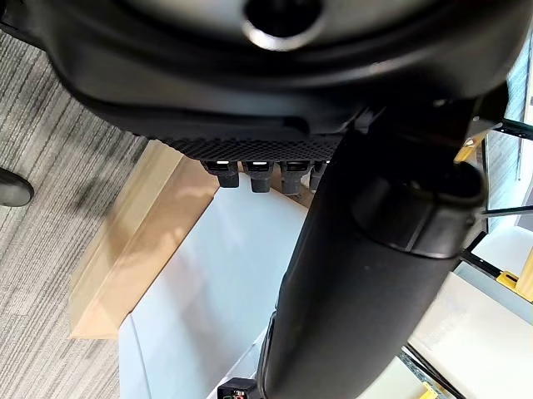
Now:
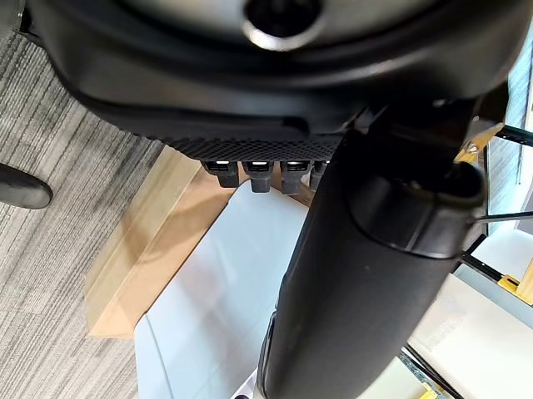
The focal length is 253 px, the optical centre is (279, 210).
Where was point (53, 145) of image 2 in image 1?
[33, 140]
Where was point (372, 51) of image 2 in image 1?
on the gripper
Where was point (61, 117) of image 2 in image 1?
[40, 111]
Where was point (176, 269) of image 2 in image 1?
[162, 267]
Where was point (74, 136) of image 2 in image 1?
[54, 131]
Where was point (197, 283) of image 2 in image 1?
[181, 280]
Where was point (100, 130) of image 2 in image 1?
[81, 124]
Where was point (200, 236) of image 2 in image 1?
[185, 232]
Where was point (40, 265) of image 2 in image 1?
[24, 265]
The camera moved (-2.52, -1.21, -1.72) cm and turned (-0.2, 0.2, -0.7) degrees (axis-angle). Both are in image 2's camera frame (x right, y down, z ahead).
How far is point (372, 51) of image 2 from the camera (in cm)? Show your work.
Same point in image 1: it moves with the camera, so can't triangulate
Depth by eye ≈ 4.0 cm
